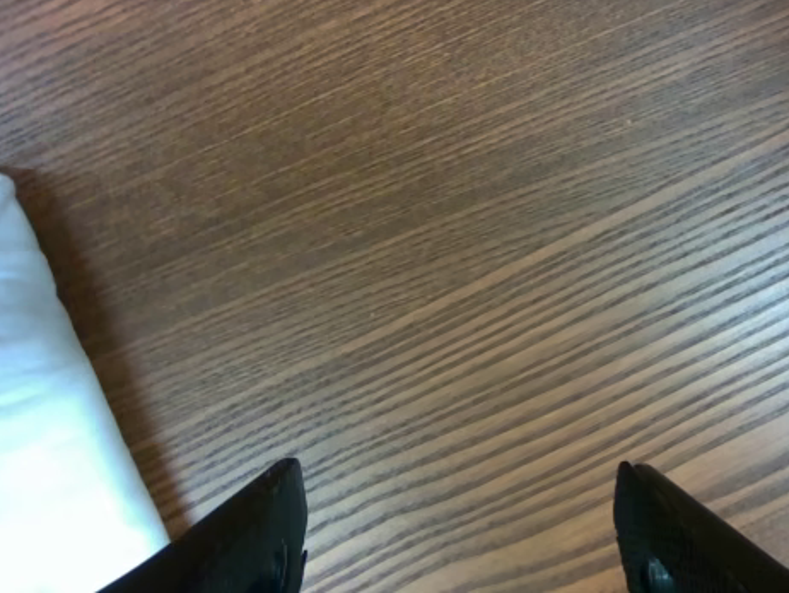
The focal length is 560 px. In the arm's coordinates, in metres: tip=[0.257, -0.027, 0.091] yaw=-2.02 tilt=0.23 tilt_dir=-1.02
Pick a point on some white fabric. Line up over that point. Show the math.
White fabric: pixel (46, 525)
Going straight down, the gripper lands at: (437, 315)
Error right in the image ≈ -0.130 m
Error up in the image ≈ -0.063 m
Image right, in the arm's axes = (cos(yaw), sin(yaw)) = (cos(-2.02), sin(-2.02)) = (-0.434, -0.901)
Image up, in the arm's axes = (-sin(yaw), cos(yaw)) = (0.901, -0.434)
Move = error right * image right + error up * image up = -0.130 * (-0.434, -0.901) + (-0.063) * (0.901, -0.434) = (0.000, 0.144) m
Goal = tip + move = (0.257, -0.027) + (0.000, 0.144) = (0.257, 0.117) m
Distance to move = sqrt(0.000^2 + 0.144^2) = 0.144 m
Lined up before the move (within 0.02 m)? 0.144 >= 0.02, so no
